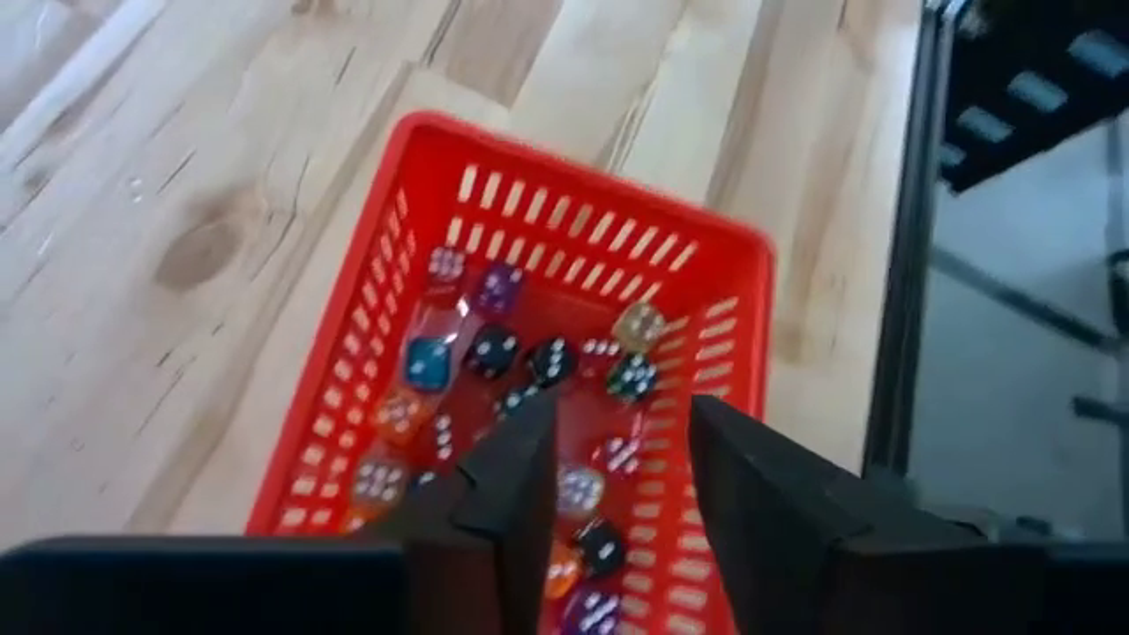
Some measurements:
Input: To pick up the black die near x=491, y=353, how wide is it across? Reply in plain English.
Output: The breadth of the black die near x=491, y=353 is about 1.4 cm.
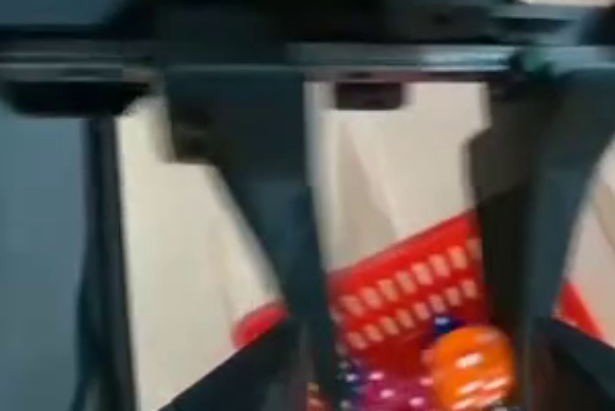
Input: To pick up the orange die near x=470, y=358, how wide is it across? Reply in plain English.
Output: The breadth of the orange die near x=470, y=358 is about 2.0 cm.
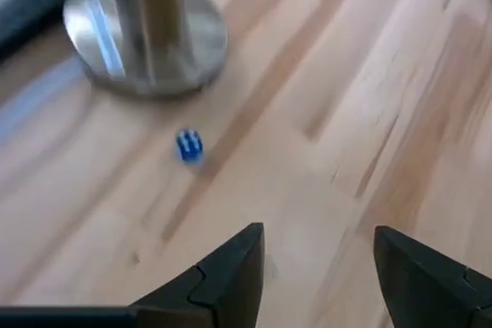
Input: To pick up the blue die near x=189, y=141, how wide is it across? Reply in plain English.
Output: The breadth of the blue die near x=189, y=141 is about 1.5 cm.
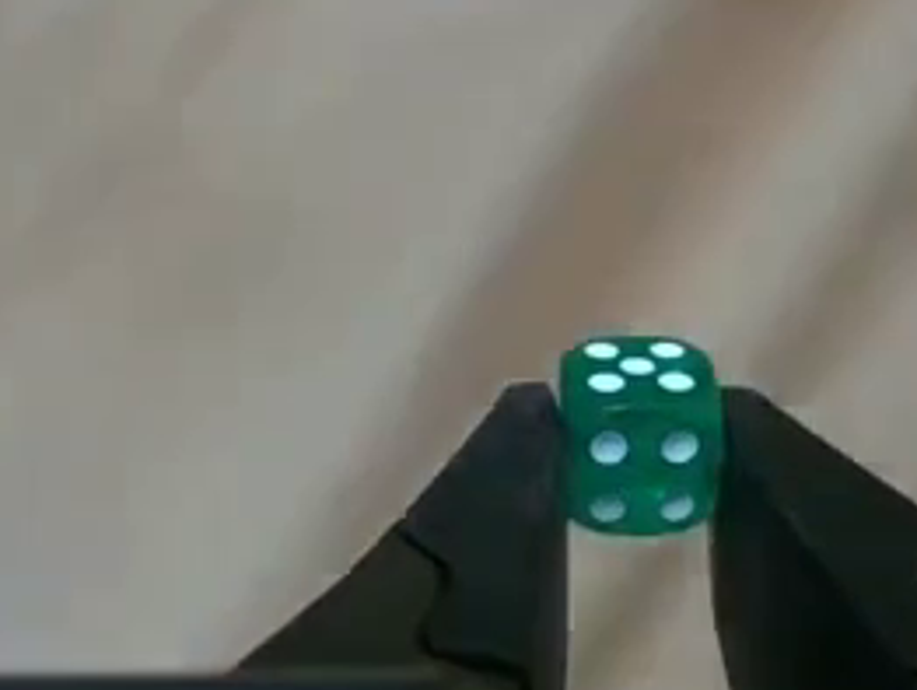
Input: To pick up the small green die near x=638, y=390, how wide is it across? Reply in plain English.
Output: The breadth of the small green die near x=638, y=390 is about 1.3 cm.
